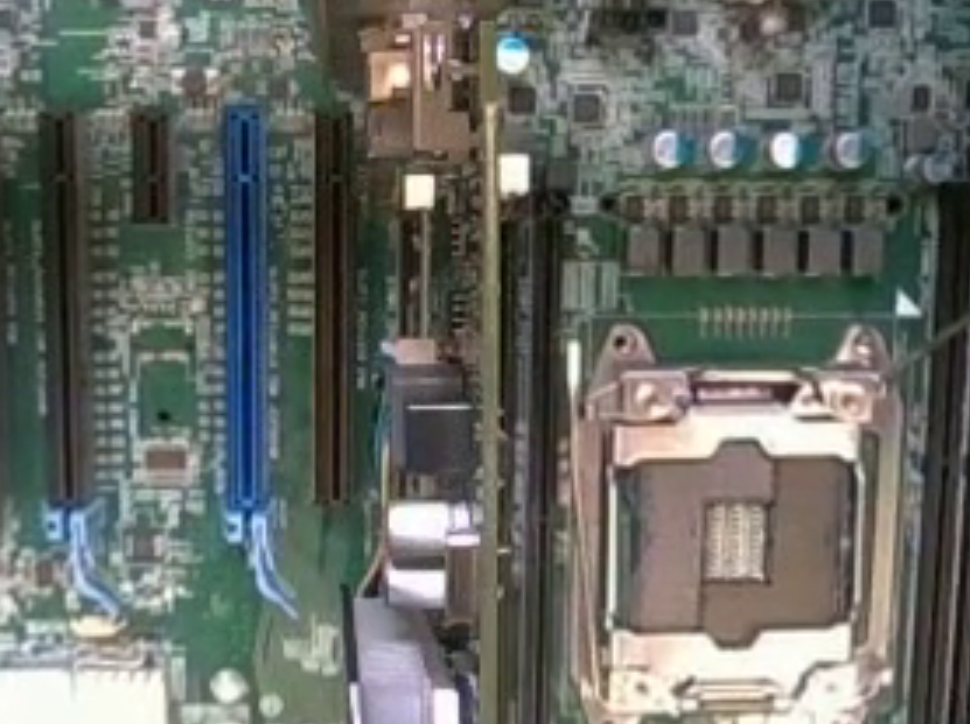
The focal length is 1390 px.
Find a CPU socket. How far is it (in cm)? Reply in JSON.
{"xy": [737, 491], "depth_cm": 32.4}
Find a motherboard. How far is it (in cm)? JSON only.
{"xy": [106, 274], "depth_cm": 31.6}
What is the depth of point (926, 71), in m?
0.312
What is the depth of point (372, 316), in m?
0.318
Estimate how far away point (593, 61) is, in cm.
31.1
